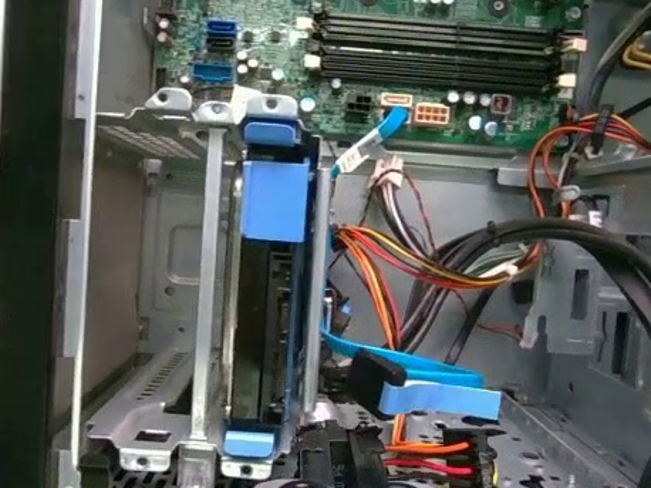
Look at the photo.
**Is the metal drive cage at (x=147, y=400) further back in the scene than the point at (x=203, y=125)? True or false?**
True

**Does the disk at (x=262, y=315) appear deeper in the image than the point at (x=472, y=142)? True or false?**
False

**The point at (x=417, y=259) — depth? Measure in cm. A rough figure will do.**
28

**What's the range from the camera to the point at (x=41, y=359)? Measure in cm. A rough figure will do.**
17

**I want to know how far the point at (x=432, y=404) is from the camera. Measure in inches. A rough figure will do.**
6

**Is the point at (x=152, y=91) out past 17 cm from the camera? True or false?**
True

